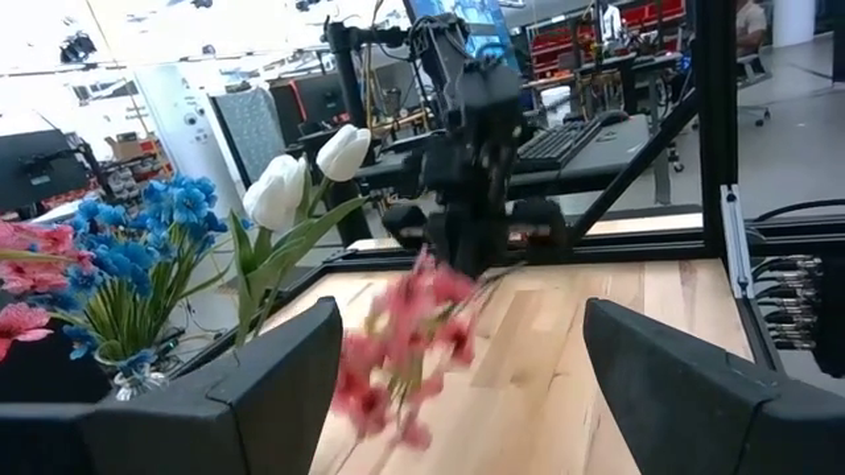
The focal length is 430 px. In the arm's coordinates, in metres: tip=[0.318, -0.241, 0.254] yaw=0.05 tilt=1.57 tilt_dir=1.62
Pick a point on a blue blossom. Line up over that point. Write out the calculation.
Blue blossom: pixel (189, 206)
Going straight down, the gripper lands: below the image
Error right in the image ≈ -0.251 m
Error up in the image ≈ 0.306 m
Image right, in the arm's axes = (cos(yaw), sin(yaw)) = (cos(0.05), sin(0.05)) = (0.999, 0.050)
Image up, in the arm's axes = (-sin(yaw), cos(yaw)) = (-0.050, 0.999)
Move = error right * image right + error up * image up = -0.251 * (0.999, 0.050) + 0.306 * (-0.050, 0.999) = (-0.266, 0.293) m
New position = tip + move = (0.318, -0.241) + (-0.266, 0.293) = (0.052, 0.052) m
Distance to move = sqrt((-0.266)^2 + 0.293^2) = 0.396 m
Lined up before moving (within 0.02 m)? 0.396 >= 0.02, so no
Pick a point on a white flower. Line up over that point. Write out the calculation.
White flower: pixel (341, 153)
Going straight down, the gripper lands: below the image
Error right in the image ≈ -0.076 m
Error up in the image ≈ 0.242 m
Image right, in the arm's axes = (cos(yaw), sin(yaw)) = (cos(0.05), sin(0.05)) = (0.999, 0.050)
Image up, in the arm's axes = (-sin(yaw), cos(yaw)) = (-0.050, 0.999)
Move = error right * image right + error up * image up = -0.076 * (0.999, 0.050) + 0.242 * (-0.050, 0.999) = (-0.088, 0.238) m
New position = tip + move = (0.318, -0.241) + (-0.088, 0.238) = (0.230, -0.003) m
Distance to move = sqrt((-0.088)^2 + 0.238^2) = 0.254 m
Lined up before moving (within 0.02 m)? 0.254 >= 0.02, so no
